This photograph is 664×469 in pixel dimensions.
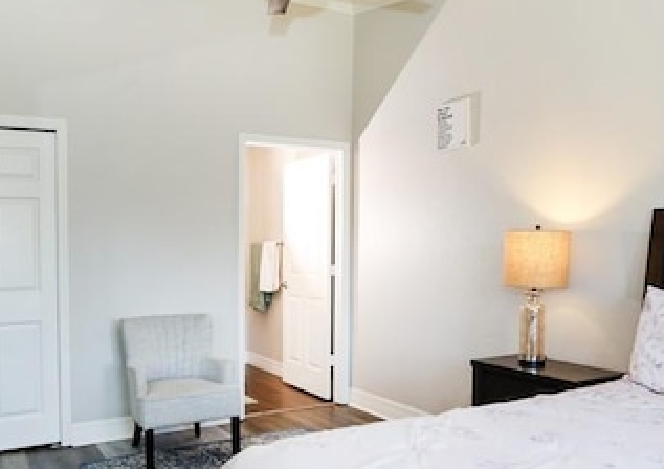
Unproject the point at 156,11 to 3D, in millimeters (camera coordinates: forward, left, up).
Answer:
(4683, 1184, 1470)

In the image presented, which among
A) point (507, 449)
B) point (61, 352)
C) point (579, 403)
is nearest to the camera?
point (507, 449)

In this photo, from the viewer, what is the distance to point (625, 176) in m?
3.53

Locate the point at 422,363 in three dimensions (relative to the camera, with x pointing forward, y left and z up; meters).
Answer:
(4.71, -0.65, -0.94)

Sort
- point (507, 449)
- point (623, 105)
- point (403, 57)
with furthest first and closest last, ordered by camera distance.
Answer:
point (403, 57)
point (623, 105)
point (507, 449)

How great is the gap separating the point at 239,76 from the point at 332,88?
789 millimetres

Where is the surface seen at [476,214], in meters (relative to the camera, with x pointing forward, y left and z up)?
(4.36, -0.93, 0.11)

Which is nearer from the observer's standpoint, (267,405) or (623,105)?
(623,105)

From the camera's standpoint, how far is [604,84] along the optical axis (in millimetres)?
3649

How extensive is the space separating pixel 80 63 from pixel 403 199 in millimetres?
2352

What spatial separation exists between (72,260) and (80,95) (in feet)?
3.47

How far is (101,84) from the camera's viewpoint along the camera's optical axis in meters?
4.46

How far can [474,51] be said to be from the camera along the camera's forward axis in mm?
4425

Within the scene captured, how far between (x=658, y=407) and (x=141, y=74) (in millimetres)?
3719

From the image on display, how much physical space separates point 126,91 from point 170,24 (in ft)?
1.88

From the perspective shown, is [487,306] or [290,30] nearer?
[487,306]

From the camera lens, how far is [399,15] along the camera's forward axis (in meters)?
5.05

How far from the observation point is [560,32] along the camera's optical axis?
3.90 metres

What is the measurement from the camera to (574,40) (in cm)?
382

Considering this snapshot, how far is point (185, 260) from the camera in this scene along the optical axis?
472 cm

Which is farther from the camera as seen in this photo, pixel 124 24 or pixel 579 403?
pixel 124 24

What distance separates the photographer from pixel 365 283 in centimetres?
528

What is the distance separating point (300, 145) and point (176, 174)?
1.05 meters
